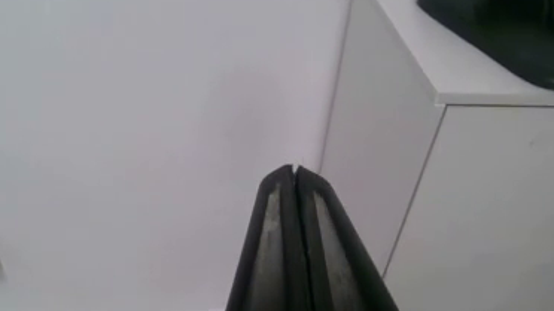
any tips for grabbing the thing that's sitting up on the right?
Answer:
come at it slowly from above and grip it lightly, since only part of it is in view.
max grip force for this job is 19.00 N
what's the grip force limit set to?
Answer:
the grip force limit is 19.00 N.
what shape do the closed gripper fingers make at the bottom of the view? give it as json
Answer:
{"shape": "tapered wedge"}
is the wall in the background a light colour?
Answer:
yes, it's a plain whitish wall.
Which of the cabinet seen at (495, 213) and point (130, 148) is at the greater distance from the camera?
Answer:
point (130, 148)
